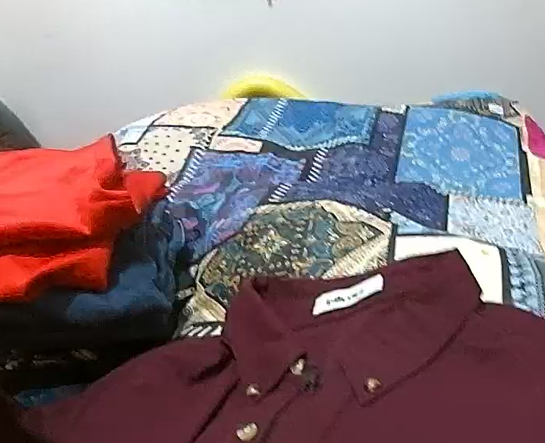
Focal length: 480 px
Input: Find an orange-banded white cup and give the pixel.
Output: Orange-banded white cup not found.
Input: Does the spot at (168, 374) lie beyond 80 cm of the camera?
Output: No.
